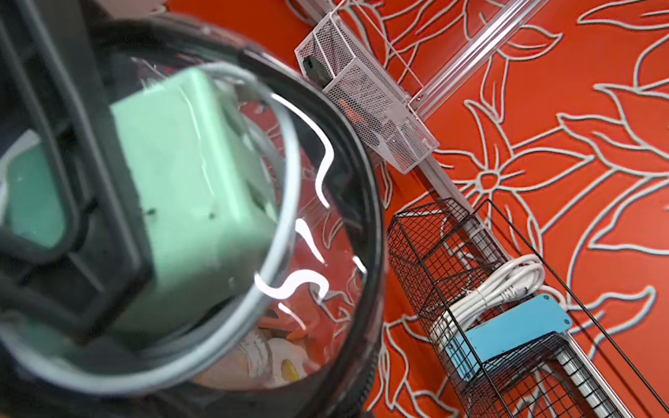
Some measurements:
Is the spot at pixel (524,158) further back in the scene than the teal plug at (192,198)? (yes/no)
Yes

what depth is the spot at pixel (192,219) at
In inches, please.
About 2.9 in

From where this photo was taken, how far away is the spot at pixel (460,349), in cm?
About 48.8 cm

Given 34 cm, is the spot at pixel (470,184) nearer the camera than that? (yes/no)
No

